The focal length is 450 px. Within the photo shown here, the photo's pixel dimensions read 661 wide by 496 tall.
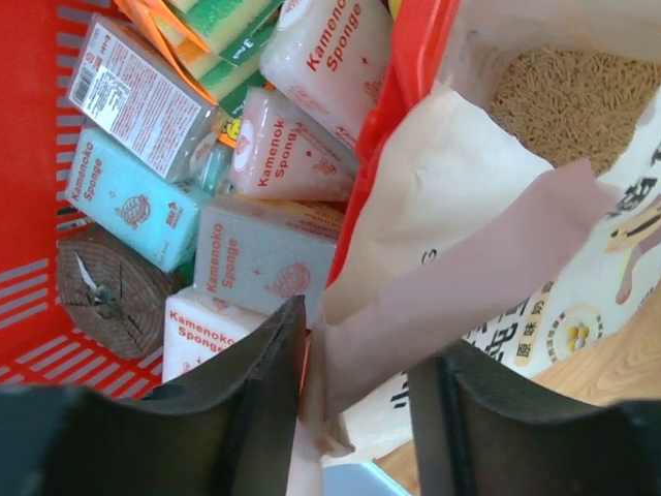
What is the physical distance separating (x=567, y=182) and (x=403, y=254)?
0.169ft

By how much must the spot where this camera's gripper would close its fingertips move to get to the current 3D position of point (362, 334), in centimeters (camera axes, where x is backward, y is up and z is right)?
(4.4, -0.2, -0.1)

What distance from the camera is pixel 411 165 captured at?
12.0cm

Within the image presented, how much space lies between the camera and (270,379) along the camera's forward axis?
86 mm

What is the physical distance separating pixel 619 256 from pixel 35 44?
0.398 metres

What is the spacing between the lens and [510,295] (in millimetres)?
87

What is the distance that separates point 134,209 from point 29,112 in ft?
0.318

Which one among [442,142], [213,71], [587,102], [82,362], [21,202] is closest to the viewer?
[442,142]

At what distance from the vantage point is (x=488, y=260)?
0.293 feet

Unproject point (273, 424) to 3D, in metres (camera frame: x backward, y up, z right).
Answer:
(-0.089, -0.035, -0.011)

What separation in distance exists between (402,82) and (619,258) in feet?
0.596

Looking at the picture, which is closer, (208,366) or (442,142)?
(208,366)

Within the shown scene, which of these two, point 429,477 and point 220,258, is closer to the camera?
point 429,477

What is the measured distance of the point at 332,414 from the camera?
12.0cm

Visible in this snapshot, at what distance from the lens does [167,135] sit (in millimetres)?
322

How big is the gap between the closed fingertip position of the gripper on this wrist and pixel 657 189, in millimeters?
131

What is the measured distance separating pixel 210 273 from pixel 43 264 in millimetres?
182

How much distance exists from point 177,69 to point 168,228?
0.117m

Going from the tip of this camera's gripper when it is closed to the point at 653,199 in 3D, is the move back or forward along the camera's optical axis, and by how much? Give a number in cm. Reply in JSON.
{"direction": "forward", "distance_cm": 2.8}

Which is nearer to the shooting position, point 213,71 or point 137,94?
point 213,71

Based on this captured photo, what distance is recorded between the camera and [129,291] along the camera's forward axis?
0.365 metres

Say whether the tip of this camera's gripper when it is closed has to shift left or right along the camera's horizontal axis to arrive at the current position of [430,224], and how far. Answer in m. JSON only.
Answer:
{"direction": "right", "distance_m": 0.020}

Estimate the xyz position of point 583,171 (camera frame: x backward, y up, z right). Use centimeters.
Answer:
(-8.4, 1.5, 4.9)

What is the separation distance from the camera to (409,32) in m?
0.121

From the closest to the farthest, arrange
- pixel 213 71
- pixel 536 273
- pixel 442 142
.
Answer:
pixel 536 273, pixel 442 142, pixel 213 71

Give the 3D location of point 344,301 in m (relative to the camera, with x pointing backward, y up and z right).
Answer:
(-0.124, -0.015, 0.004)

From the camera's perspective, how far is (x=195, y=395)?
0.233 feet
